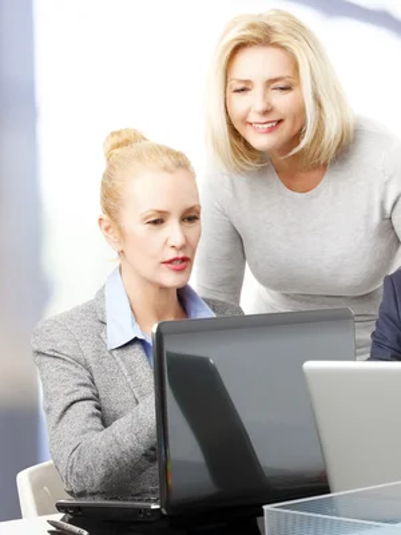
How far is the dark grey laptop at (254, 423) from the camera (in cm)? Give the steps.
Edge pixels: (254, 315), (254, 506)
True size ≈ 26.2 cm
Size in pixels = 506 - 315 = 191 px
Focal length ≈ 2350 px
Depth = focal length · true size / size in pixels = 2350 · 26.2 / 191 = 322.4 cm
